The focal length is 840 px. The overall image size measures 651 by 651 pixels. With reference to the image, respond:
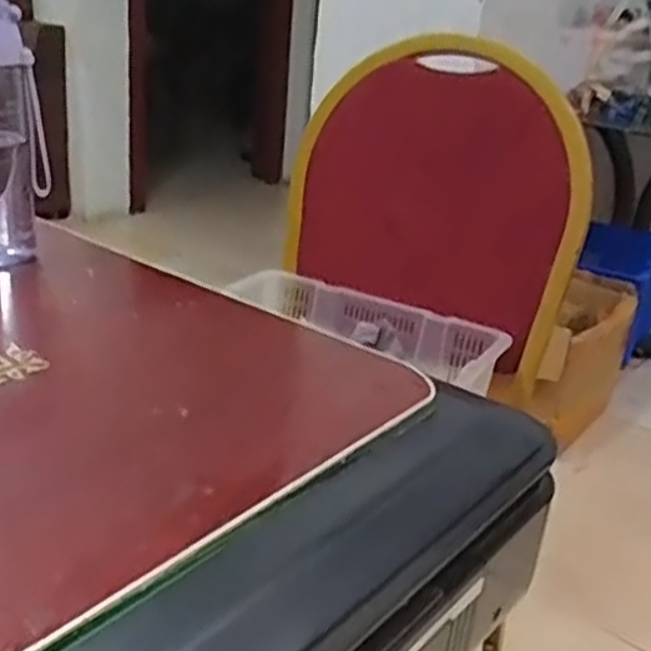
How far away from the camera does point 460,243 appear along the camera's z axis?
4.664ft

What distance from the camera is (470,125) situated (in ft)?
3.740

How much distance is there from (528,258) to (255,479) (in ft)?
3.230

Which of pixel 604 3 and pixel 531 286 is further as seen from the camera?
pixel 604 3

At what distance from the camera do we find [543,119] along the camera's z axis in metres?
1.101

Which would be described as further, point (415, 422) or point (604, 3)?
point (604, 3)

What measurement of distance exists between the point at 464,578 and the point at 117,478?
0.203 meters

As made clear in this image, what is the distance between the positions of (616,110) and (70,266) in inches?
87.73

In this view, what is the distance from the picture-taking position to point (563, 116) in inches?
42.33

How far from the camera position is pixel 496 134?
1109mm

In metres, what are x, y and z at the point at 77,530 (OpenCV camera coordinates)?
(-0.119, 0.099, 0.399)

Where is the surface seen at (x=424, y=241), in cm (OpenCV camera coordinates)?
(17.4, -14.8, 148.5)

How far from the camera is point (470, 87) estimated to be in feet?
3.584

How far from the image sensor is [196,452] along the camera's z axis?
18.75 inches

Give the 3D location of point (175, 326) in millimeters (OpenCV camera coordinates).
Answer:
(-111, 0, 618)

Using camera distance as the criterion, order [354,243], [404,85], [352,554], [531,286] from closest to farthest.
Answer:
[352,554]
[404,85]
[531,286]
[354,243]

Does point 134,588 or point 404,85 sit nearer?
point 134,588

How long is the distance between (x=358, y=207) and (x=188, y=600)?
3.926 ft

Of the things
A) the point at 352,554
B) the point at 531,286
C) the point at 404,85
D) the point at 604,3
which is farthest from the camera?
the point at 604,3

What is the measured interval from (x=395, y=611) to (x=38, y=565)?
0.177 m

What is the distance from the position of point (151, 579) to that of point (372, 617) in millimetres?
111

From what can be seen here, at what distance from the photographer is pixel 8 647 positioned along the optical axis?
0.335 meters

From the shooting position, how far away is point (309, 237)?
66.66 inches
